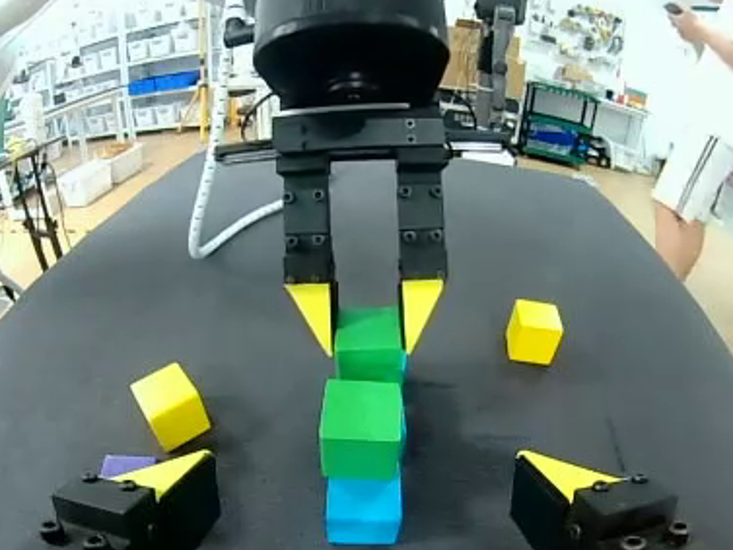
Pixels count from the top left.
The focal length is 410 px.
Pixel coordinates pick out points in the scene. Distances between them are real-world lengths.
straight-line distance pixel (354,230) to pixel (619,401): 28.5 cm
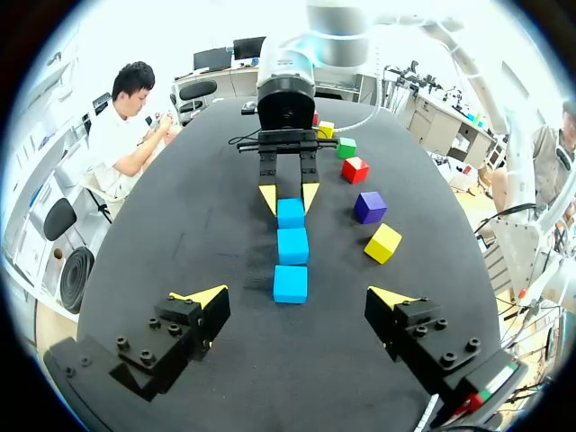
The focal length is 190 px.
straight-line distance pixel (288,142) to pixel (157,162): 32.4 cm
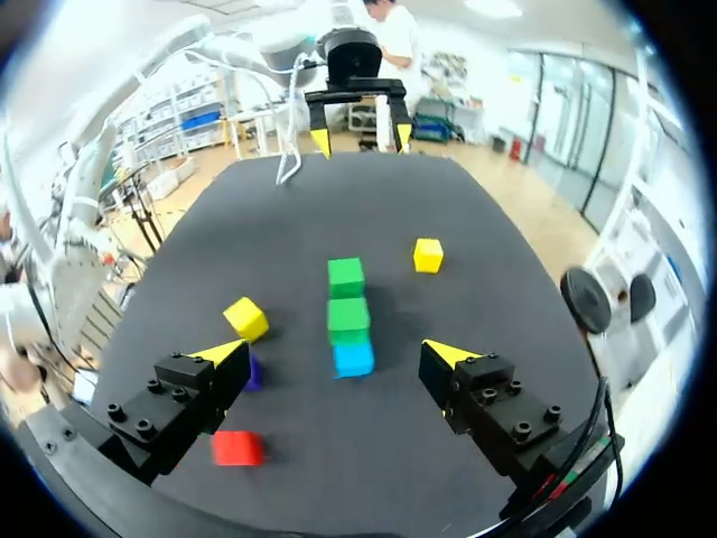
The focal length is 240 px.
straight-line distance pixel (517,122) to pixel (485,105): 70.9 cm
